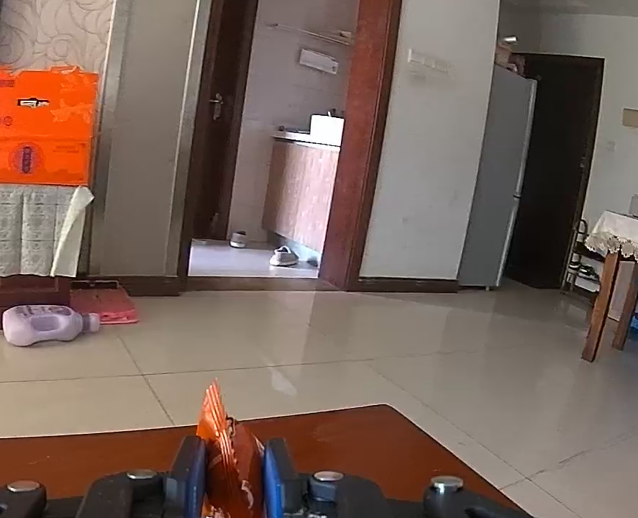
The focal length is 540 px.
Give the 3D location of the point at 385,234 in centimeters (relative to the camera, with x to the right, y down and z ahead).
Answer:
(37.1, -14.2, 299.9)

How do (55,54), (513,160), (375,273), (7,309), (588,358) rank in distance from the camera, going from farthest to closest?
(513,160) → (375,273) → (588,358) → (55,54) → (7,309)

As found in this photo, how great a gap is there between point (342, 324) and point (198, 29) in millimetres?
1438

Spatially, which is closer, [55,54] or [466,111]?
[55,54]

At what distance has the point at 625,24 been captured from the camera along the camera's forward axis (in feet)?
12.773

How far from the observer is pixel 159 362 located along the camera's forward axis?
1.652m

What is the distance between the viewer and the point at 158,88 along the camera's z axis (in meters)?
2.110

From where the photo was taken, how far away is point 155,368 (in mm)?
1614

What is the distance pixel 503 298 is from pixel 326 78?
205.6cm

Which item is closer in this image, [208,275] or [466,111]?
[208,275]

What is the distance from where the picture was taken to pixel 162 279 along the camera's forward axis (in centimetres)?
232.1

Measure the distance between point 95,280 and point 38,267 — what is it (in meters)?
0.507

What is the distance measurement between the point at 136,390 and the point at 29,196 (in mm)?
735

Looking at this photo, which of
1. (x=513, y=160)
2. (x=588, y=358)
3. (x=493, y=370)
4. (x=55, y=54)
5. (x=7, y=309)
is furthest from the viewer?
(x=513, y=160)

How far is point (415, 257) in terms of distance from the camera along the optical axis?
3168 mm

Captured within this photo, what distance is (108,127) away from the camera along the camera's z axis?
2034mm

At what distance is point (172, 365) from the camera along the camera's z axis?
165.6 cm

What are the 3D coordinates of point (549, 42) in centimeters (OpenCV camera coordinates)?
(227.5, -211.7, 457.8)

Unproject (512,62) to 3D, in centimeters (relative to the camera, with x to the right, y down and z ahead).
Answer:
(136.2, -136.4, 337.9)

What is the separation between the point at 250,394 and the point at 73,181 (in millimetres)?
913

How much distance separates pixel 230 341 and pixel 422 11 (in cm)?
211.2

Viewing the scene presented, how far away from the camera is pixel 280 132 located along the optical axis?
381.3 centimetres

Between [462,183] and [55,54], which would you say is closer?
[55,54]
